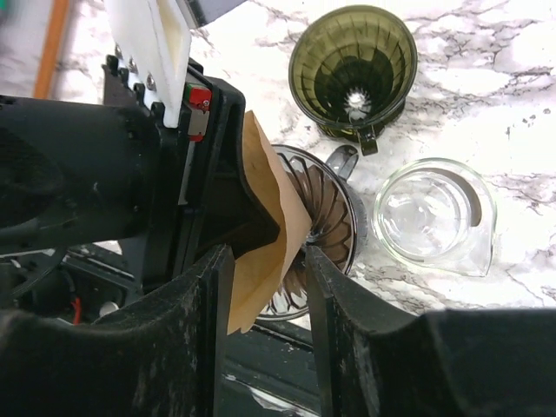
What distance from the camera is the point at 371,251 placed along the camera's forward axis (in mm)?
352

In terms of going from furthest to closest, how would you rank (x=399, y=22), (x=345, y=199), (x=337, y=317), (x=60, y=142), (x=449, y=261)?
(x=399, y=22) > (x=449, y=261) > (x=345, y=199) > (x=60, y=142) > (x=337, y=317)

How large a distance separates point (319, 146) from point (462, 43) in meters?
0.173

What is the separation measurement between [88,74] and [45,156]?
1.462 ft

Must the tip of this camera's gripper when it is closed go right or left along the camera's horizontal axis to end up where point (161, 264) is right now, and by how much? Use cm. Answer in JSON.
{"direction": "left", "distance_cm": 4.4}

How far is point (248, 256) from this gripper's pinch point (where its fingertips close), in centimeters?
4.7

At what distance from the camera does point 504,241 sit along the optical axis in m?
0.318

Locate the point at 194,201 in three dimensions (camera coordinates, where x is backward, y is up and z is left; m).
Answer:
(-0.139, 0.004, 0.035)

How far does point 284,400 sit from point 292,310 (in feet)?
0.709

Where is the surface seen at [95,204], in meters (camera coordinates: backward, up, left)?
(-0.120, 0.002, 0.066)

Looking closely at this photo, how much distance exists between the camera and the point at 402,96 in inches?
10.62

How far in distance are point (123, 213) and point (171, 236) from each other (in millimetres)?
20

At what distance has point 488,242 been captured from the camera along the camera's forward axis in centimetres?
20.8

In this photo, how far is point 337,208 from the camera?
0.206 metres

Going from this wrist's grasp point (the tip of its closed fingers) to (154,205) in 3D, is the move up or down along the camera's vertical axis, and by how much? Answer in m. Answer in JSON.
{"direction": "up", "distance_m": 0.022}

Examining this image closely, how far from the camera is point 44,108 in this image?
11.5 cm

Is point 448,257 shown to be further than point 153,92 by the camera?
Yes

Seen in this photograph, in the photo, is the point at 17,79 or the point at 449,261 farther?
the point at 17,79

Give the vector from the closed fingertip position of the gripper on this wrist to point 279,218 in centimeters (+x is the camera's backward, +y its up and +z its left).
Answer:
(-4.6, 1.5, -0.5)

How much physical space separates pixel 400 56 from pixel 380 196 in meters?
0.131

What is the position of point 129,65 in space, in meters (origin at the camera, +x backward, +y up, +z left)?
(-0.133, 0.057, 0.060)

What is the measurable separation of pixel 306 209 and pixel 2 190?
0.157 meters

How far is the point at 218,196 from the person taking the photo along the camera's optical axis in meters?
0.153

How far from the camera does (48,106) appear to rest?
117mm

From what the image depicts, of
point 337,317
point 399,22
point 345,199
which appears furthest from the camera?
point 399,22

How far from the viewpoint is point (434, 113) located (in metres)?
0.340

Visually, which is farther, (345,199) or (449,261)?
(449,261)
